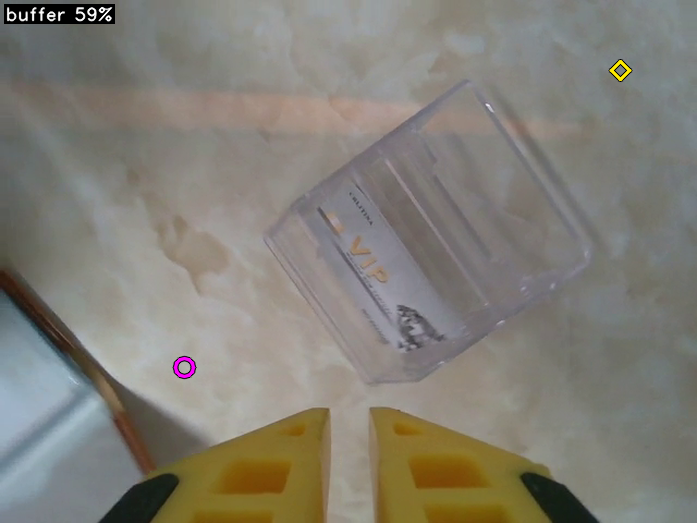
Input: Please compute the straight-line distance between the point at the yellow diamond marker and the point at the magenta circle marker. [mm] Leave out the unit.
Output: 325
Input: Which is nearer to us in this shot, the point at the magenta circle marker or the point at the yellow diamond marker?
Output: point at the magenta circle marker
